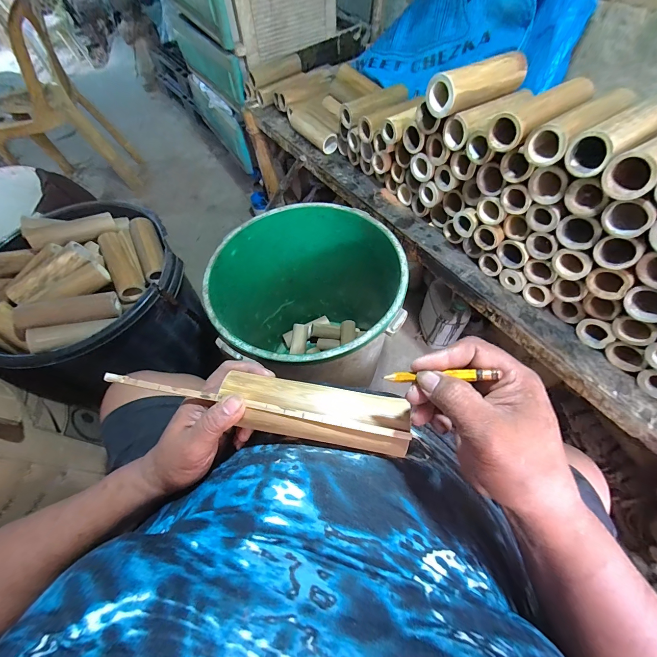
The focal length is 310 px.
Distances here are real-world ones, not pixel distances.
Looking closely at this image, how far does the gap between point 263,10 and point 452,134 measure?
912mm

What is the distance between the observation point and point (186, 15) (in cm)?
121.6

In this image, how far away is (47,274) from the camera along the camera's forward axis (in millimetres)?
683

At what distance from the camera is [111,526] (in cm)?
27.7

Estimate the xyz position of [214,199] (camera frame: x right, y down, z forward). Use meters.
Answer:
(-0.642, -0.728, 1.729)

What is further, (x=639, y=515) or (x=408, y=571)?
(x=639, y=515)

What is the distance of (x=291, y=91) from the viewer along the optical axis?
3.325 feet

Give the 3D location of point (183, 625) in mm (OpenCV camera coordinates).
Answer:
(-80, 163, 169)

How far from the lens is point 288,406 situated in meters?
0.280

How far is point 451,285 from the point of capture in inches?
27.68

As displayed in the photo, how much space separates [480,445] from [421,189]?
0.640 meters

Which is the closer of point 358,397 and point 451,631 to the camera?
point 451,631

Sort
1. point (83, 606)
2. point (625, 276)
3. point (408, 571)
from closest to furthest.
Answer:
1. point (83, 606)
2. point (408, 571)
3. point (625, 276)

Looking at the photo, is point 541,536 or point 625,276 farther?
point 625,276

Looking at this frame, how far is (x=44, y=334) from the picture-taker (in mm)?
614

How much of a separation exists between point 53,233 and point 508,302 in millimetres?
1043

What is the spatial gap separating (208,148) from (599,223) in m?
2.207

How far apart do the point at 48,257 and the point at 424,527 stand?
911mm

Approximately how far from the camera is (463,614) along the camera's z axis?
20.1 cm

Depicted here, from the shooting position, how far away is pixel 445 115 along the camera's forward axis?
52.0 centimetres

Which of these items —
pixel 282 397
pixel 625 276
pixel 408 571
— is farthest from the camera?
pixel 625 276

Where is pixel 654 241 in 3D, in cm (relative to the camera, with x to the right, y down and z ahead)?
(41.8, -11.2, 39.3)

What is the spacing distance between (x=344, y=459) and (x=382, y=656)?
12.8cm
